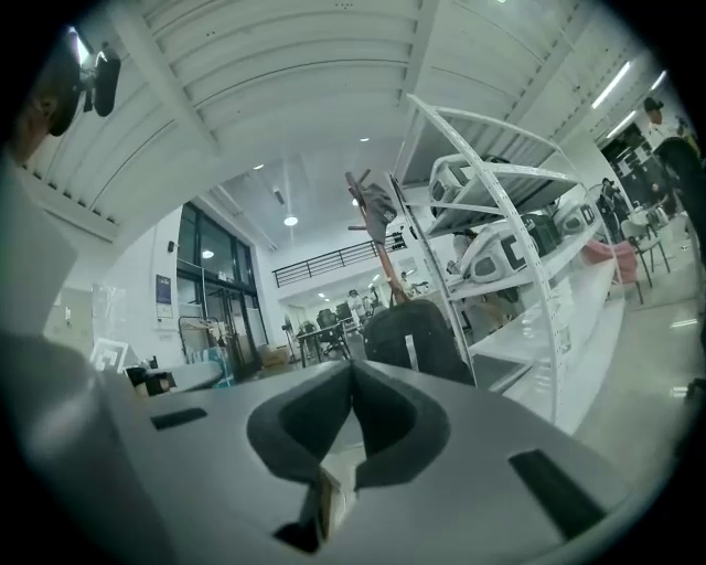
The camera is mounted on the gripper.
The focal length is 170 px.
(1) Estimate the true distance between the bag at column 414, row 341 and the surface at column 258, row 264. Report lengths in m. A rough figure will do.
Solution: 6.1 m
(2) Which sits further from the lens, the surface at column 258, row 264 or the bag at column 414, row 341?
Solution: the surface at column 258, row 264
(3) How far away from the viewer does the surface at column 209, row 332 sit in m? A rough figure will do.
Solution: 2.8 m
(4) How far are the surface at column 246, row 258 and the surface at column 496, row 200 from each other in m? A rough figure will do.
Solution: 6.5 m
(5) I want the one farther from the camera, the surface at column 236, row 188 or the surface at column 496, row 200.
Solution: the surface at column 236, row 188
